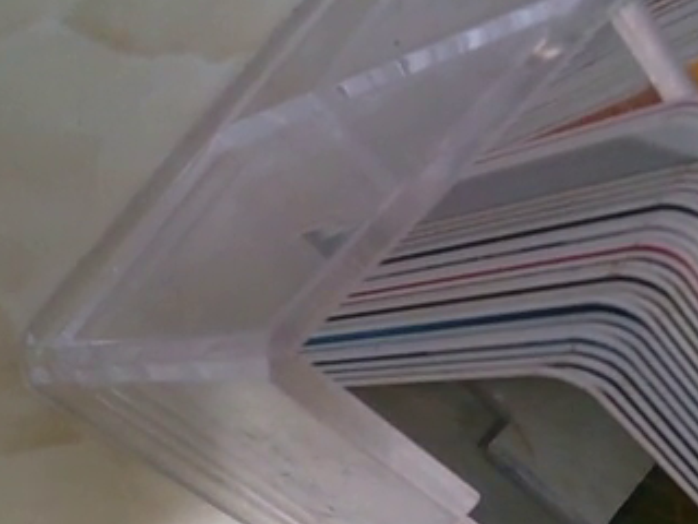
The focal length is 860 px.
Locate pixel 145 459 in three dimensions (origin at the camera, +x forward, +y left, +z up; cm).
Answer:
(10.4, 2.4, -2.4)

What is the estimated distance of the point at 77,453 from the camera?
0.101 meters

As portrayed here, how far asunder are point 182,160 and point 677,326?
5.8cm

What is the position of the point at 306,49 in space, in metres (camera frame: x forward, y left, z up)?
(0.104, 0.005, 0.024)

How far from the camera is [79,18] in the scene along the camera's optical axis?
0.308ft

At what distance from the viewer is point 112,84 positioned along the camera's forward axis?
0.096 m

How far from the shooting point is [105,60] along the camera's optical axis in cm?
9.6

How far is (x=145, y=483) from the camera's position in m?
0.104

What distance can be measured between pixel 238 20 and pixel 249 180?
17 mm

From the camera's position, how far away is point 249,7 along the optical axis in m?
0.101

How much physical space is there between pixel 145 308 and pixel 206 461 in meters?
0.020

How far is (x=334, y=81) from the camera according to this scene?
10.4 cm

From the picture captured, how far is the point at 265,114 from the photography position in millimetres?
103

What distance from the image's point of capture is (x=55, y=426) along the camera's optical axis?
9.9cm

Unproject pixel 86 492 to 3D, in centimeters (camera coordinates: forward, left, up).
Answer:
(10.2, 3.1, -2.7)
